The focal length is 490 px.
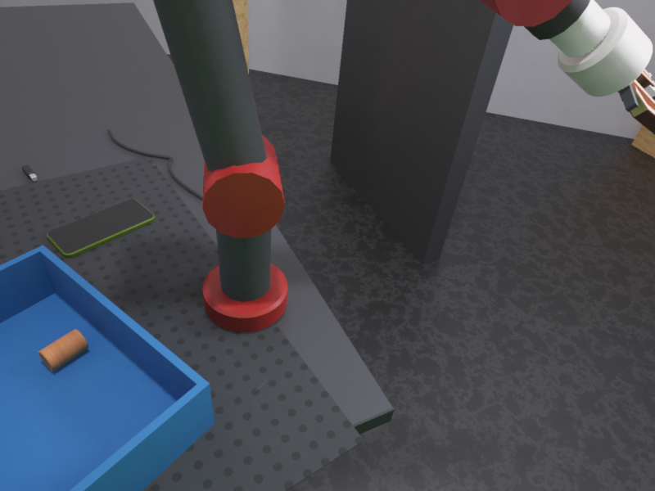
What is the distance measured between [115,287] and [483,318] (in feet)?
5.020

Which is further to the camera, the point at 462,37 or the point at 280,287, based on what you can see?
the point at 462,37

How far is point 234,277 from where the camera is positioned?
58.7cm

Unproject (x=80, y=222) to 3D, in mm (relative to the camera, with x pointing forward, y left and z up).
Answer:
(743, 376, 36)

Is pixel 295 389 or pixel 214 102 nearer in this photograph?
pixel 214 102

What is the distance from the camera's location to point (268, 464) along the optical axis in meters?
0.496

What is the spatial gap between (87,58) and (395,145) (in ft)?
4.002

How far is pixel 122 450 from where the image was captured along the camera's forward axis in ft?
1.373

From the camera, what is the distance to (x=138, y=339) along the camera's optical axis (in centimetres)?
51.9

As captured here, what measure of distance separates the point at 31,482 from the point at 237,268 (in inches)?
11.28

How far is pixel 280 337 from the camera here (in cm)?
62.0

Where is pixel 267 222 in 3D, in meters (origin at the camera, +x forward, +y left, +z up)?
(0.520, 0.064, 0.025)

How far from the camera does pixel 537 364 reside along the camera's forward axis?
1.738 metres

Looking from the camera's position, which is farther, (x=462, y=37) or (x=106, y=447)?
(x=462, y=37)

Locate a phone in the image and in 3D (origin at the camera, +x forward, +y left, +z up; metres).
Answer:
(100, 227), at (0.737, 0.343, 0.027)

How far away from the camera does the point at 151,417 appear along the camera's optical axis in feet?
1.705

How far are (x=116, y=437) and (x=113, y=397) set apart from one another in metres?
0.049

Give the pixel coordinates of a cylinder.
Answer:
(63, 349)

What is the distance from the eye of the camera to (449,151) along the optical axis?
1.765m
